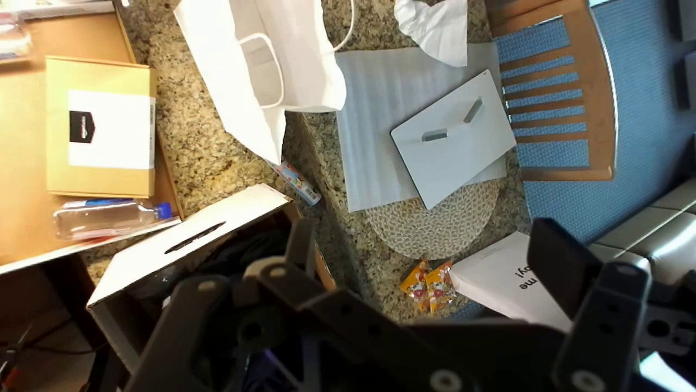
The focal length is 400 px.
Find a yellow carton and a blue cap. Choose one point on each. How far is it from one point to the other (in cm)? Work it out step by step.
Yellow carton: pixel (100, 81), depth ≈ 68.9 cm
Blue cap: pixel (164, 211), depth ≈ 75.1 cm
Offset across the image ≈ 24.1 cm
Depth offset = 75.1 − 68.9 = 6.2 cm
Distance = √(offset across the image² + depth offset²) = √(24.1² + 6.2²) = 24.9 cm
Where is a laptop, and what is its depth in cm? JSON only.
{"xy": [454, 138], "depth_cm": 89.6}
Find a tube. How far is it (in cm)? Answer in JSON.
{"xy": [297, 183], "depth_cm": 86.9}
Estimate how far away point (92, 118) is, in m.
0.69
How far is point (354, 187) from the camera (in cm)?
81.8
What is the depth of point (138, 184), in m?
0.72
